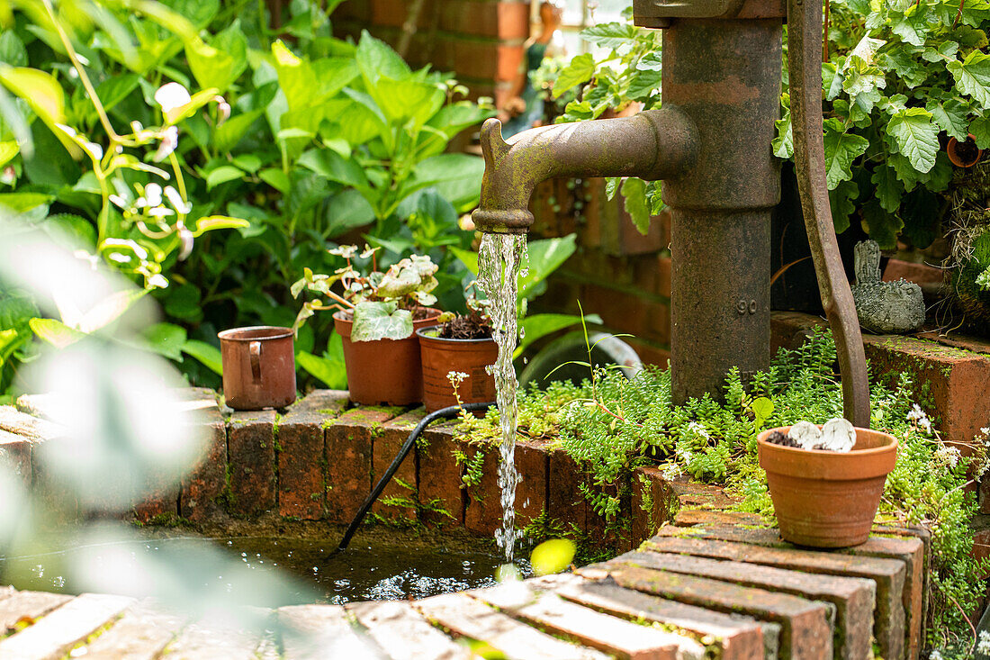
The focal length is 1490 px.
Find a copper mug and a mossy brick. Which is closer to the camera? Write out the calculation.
Copper mug: at (258, 366), depth ≈ 176.6 cm
Mossy brick: at (805, 562), depth ≈ 128.4 cm
Depths: 128.4 < 176.6
Closer: mossy brick
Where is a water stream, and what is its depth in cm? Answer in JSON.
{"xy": [505, 374], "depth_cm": 162.8}
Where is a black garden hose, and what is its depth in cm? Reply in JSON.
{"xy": [399, 461], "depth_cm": 164.6}
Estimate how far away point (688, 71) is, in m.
1.55
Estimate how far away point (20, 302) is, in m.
1.95
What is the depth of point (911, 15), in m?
1.54
